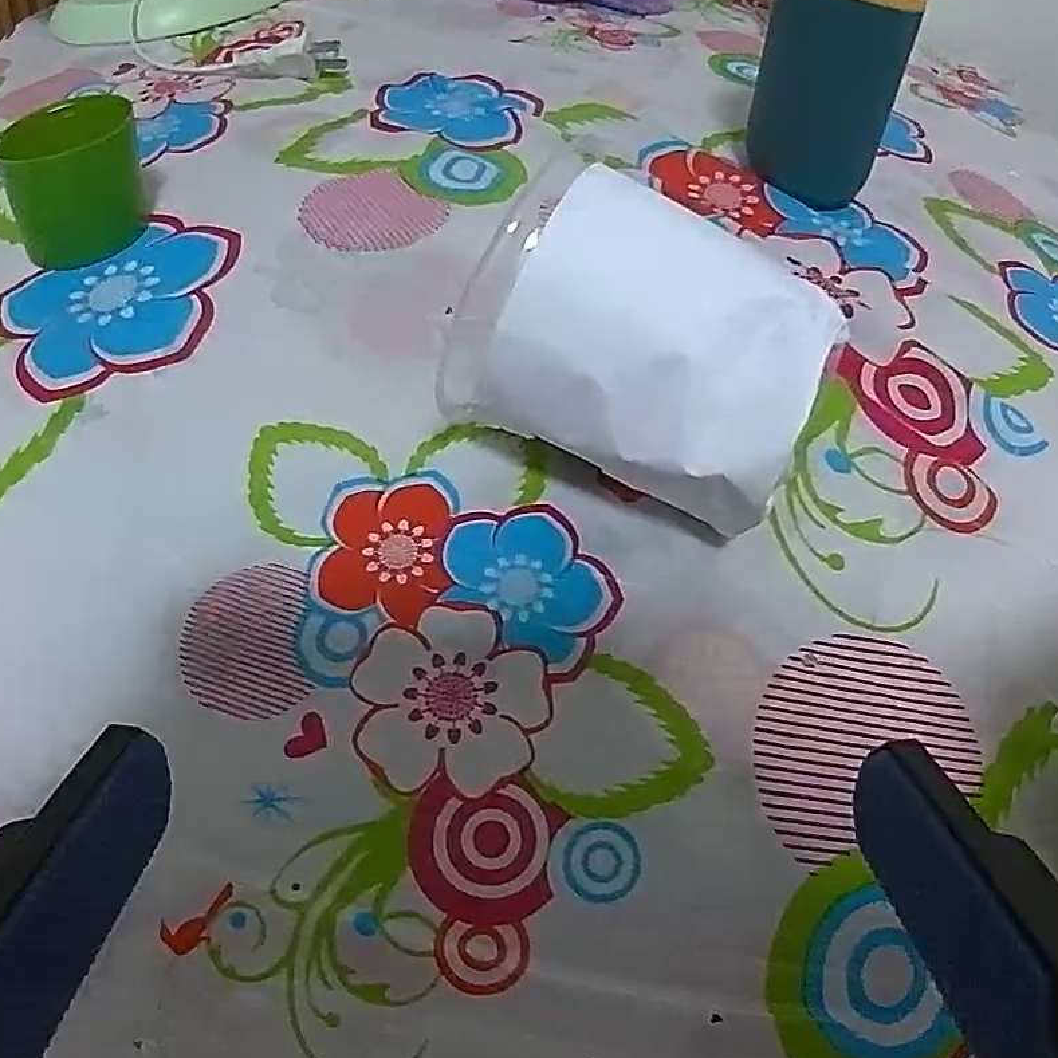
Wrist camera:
Determine the distance from the white-wrapped cup at pixel (620, 327) to the green cup at pixel (69, 169). Give it in cm. Return JSON.

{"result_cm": 19.1}

will need to grip the white-wrapped cup at pixel (620, 327), how wide is it
Give it in cm. Return JSON.

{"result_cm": 7.5}

As seen in the photo, which lies farther from the camera: the white-wrapped cup at pixel (620, 327) or the green cup at pixel (69, 169)? Return JSON.

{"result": "green cup"}

